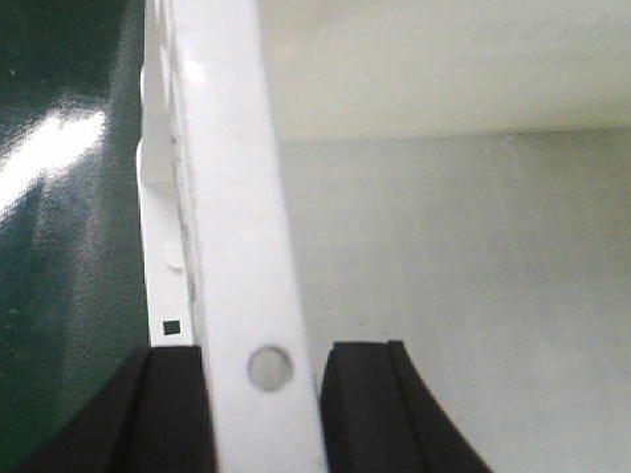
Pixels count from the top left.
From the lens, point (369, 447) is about 8 centimetres away.
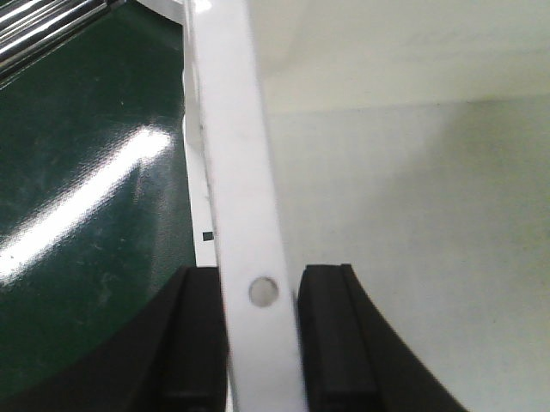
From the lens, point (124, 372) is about 7 centimetres away.
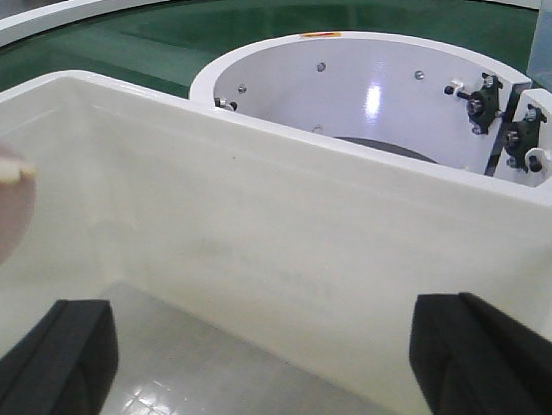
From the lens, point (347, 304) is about 35 centimetres away.
